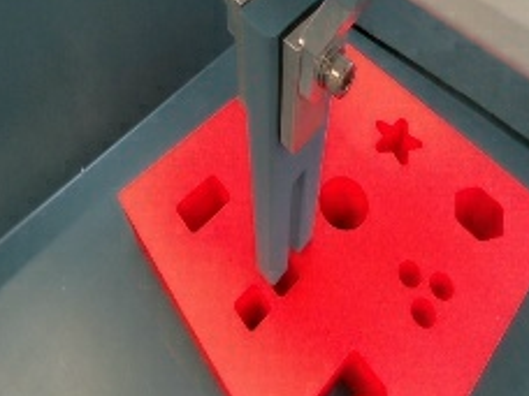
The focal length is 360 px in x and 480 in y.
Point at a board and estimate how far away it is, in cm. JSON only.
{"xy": [193, 265], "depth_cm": 24.0}
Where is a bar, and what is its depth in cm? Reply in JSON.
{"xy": [265, 160], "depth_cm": 15.7}
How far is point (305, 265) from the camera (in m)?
0.239
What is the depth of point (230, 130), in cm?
29.4
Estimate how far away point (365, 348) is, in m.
0.213
